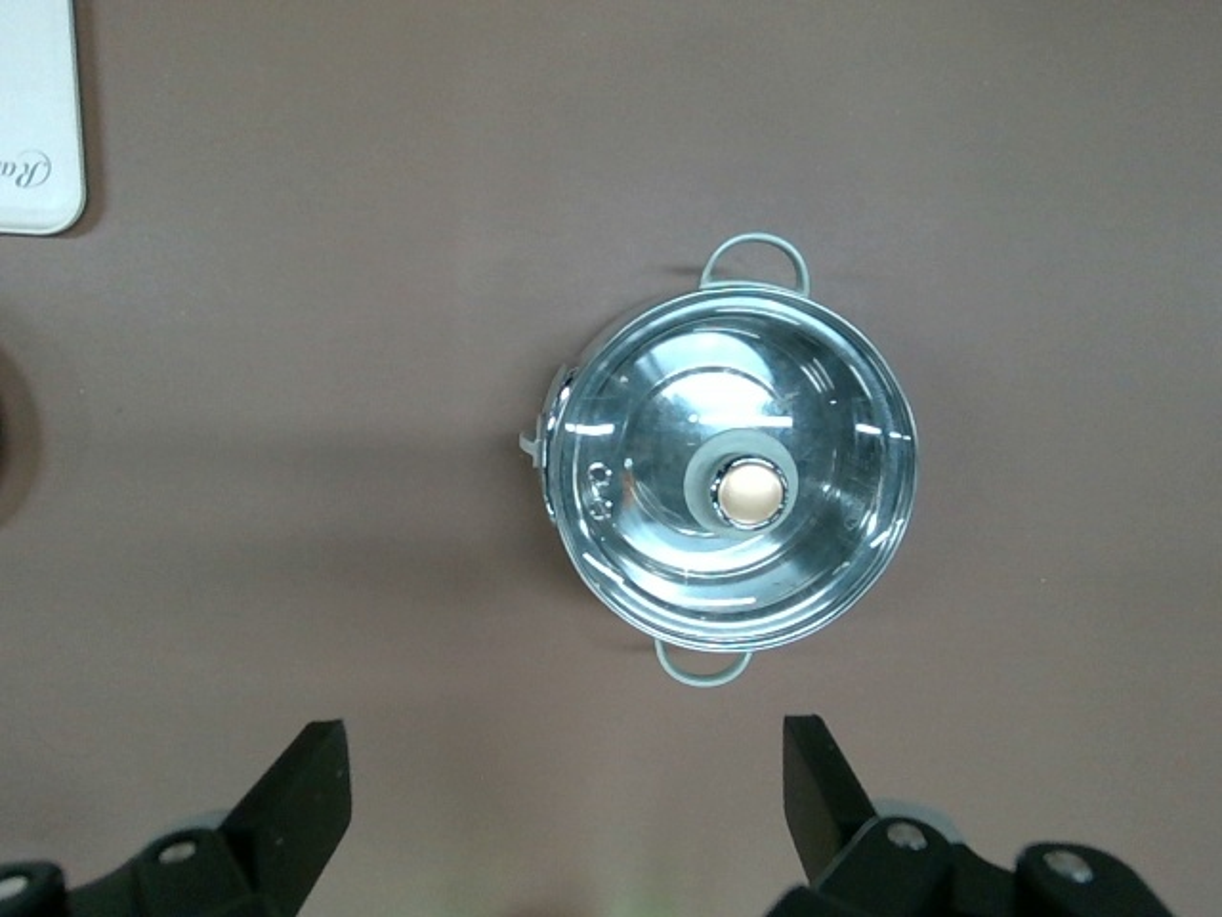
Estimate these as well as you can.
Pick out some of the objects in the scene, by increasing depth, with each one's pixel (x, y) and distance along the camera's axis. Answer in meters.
- white plastic object: [749, 491]; 0.431 m
- glass lid pot: [730, 467]; 0.434 m

